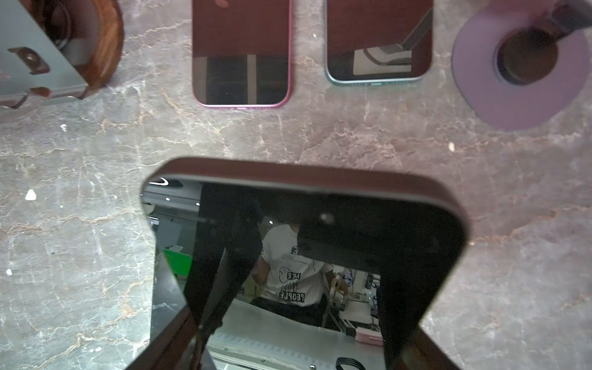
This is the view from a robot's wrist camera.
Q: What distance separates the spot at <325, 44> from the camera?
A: Around 15.0 cm
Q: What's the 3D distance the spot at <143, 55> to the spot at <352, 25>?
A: Around 15.5 cm
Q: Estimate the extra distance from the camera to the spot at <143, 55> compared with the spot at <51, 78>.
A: Around 2.6 cm
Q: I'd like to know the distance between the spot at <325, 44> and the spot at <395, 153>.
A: Around 8.7 cm
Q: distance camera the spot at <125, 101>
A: Around 16.3 cm
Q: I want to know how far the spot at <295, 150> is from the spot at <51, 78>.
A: Around 16.6 cm
